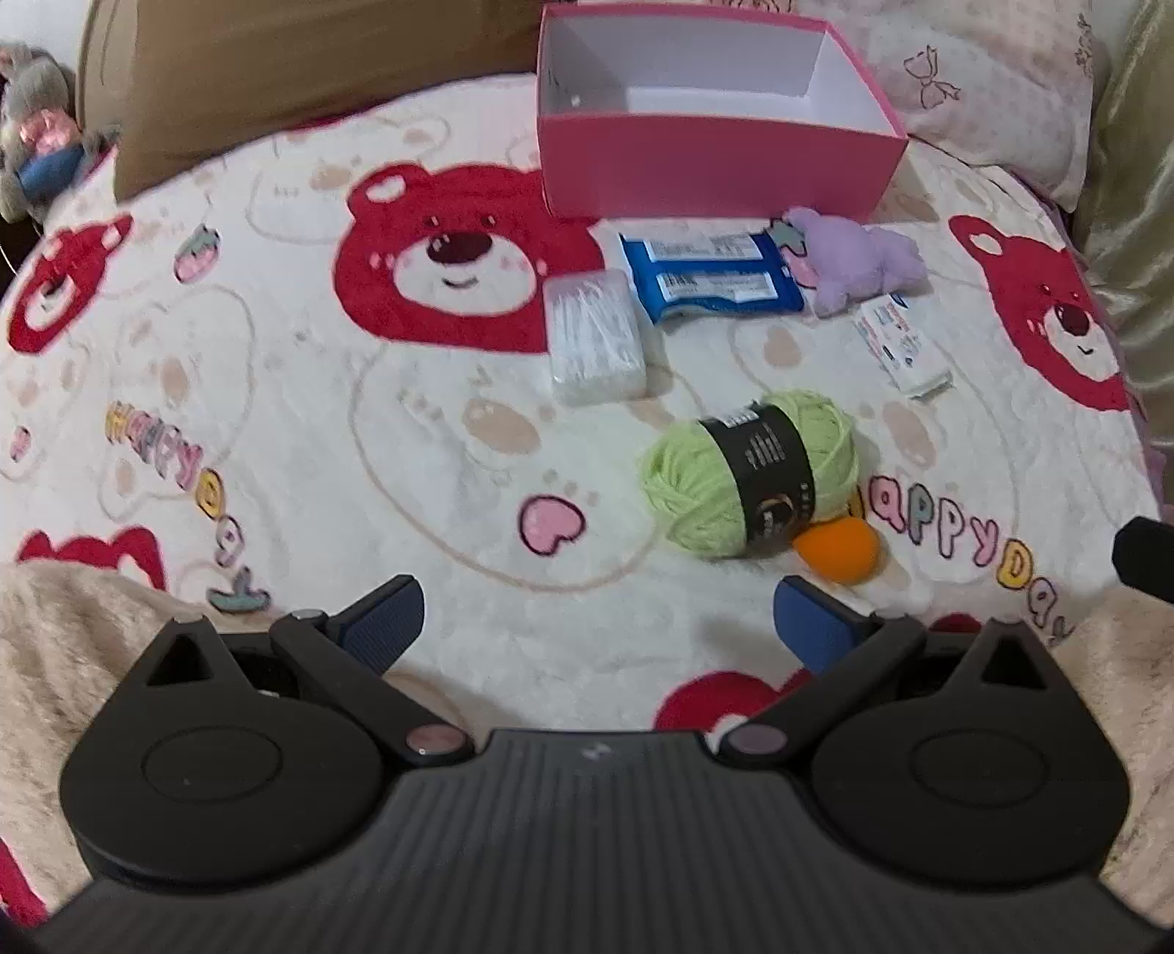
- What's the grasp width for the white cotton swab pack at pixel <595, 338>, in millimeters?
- 59 millimeters
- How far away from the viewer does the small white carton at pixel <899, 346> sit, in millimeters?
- 346 millimeters
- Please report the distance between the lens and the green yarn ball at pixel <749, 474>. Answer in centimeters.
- 25.7 centimeters
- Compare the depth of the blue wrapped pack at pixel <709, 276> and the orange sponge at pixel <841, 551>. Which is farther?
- The blue wrapped pack
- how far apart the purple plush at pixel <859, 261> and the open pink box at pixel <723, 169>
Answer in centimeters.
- 12.4 centimeters
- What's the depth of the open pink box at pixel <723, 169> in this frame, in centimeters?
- 36.5 centimeters
